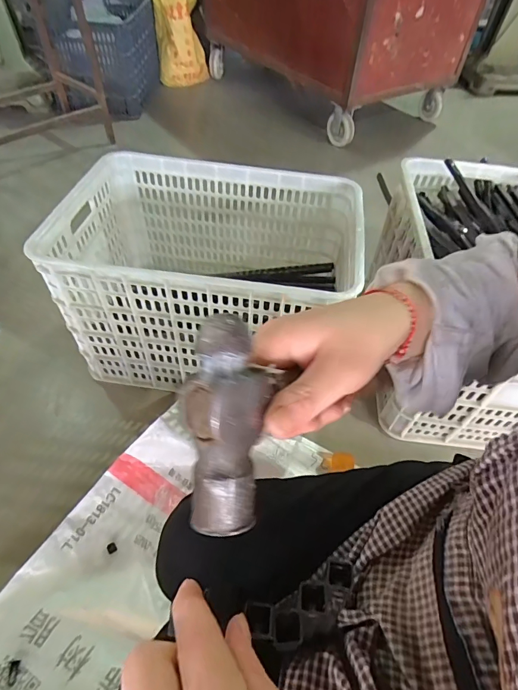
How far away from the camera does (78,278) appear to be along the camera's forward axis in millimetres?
735

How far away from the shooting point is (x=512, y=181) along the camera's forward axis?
1.066 meters

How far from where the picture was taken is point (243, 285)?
684 millimetres

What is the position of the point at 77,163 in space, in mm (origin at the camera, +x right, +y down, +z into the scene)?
(-745, -745, 1616)

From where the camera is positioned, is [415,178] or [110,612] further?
[415,178]

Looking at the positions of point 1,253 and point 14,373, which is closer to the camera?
point 14,373

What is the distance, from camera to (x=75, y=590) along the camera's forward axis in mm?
700

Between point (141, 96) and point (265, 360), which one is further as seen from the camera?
point (141, 96)

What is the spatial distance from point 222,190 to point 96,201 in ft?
0.990

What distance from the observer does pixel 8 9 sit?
5.930 feet

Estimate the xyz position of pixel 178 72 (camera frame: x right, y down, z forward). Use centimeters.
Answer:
(-47.2, -159.9, 230.9)

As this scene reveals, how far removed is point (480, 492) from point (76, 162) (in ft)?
6.006

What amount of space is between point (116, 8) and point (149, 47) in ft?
1.011

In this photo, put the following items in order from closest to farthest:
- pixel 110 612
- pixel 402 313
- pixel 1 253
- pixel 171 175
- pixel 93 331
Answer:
pixel 402 313
pixel 110 612
pixel 93 331
pixel 171 175
pixel 1 253

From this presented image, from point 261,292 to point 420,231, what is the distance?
0.410m

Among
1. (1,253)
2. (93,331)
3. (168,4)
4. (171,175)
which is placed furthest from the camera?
(168,4)

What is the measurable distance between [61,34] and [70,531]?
2050 mm

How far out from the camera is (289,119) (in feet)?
7.836

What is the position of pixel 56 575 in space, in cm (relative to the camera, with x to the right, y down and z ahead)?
(-36.4, 41.4, 70.8)

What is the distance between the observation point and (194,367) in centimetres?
91.6

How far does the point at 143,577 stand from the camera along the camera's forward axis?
695 mm

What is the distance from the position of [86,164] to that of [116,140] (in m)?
0.302

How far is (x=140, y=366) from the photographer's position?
93.6 centimetres
